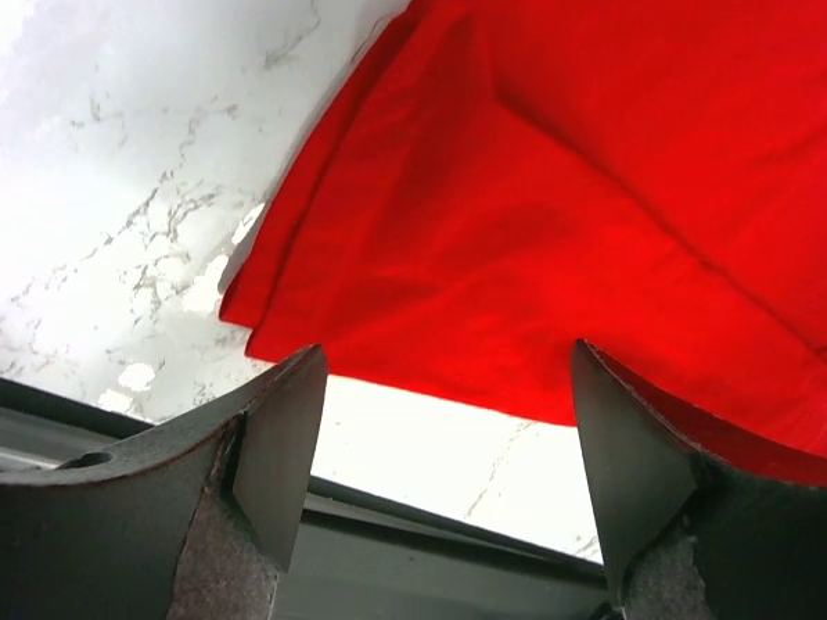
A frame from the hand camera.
Teleop check — nudging the hand 0.2m forward, would it still be short of the red cloth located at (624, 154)?
=> No
lateral offset of the red cloth from the gripper fingers?
=> Approximately 0.073m right.
